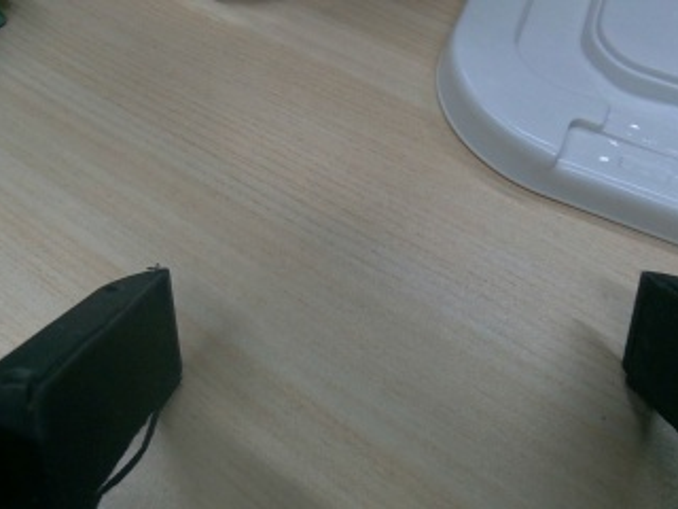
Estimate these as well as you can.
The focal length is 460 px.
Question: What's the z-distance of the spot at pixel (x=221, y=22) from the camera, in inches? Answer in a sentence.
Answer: In camera coordinates, the spot at pixel (x=221, y=22) has a depth of 5.8 in.

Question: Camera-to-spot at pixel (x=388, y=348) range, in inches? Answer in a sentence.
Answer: Looking through the camera, the spot at pixel (x=388, y=348) is about 3.8 in away.

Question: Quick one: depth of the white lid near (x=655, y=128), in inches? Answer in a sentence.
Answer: The white lid near (x=655, y=128) appears at a camera distance of 4.4 in.

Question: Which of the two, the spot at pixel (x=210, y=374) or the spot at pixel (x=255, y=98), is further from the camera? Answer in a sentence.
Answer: When the spot at pixel (x=210, y=374) and the spot at pixel (x=255, y=98) are compared by camera distance, the farther is the spot at pixel (x=255, y=98).

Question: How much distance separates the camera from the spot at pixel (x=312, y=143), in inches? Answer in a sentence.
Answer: Relative to the camera, the spot at pixel (x=312, y=143) sits at a depth of 4.9 in.

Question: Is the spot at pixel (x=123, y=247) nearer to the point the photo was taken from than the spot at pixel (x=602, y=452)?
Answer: No.

